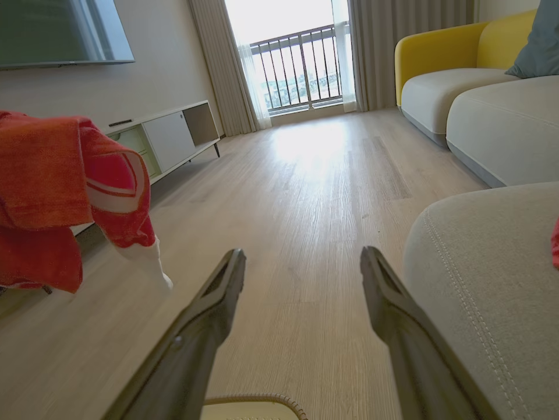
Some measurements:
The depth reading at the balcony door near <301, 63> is 3.5 metres.
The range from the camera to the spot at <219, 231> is 1.4 metres.
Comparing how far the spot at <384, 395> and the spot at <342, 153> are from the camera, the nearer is the spot at <384, 395>.
